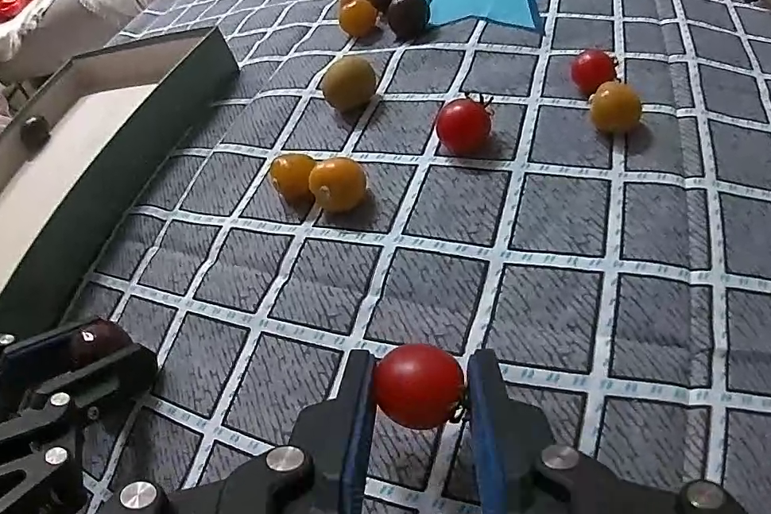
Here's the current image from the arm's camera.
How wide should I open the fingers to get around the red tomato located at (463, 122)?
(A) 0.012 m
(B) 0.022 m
(B)
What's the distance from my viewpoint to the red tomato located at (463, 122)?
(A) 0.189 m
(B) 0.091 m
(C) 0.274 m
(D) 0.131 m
(A)
